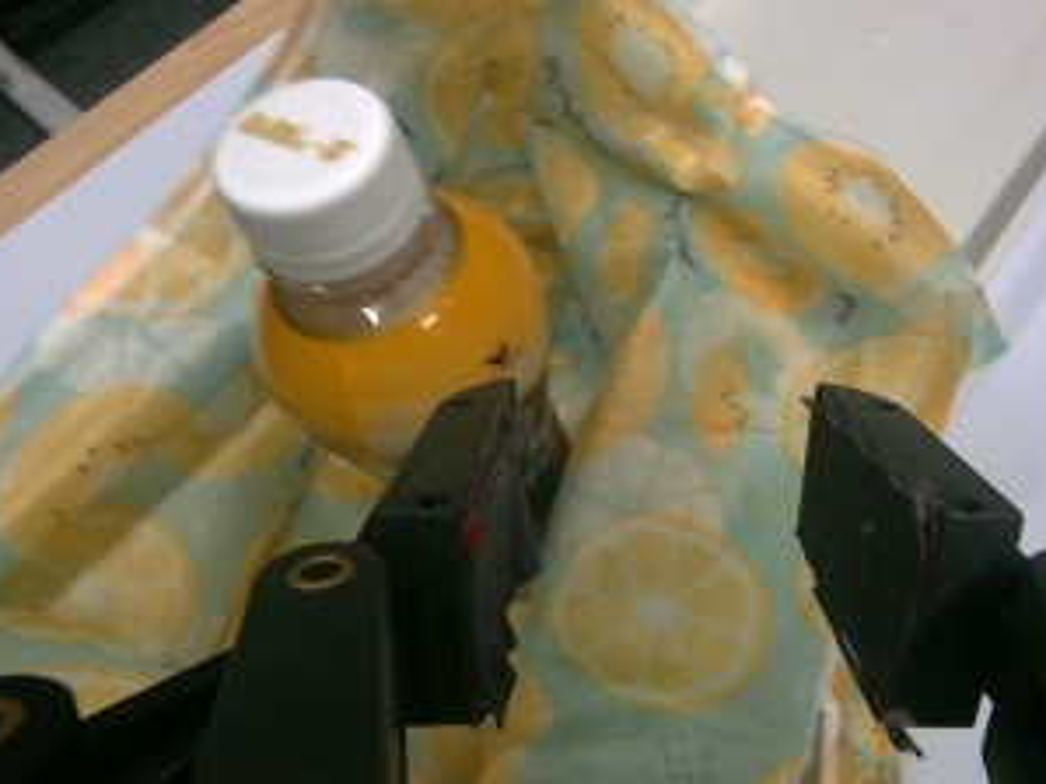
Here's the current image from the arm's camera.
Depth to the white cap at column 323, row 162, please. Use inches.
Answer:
Depth: 4.5 in.
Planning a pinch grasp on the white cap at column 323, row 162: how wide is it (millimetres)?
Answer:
Approximately 28 mm.
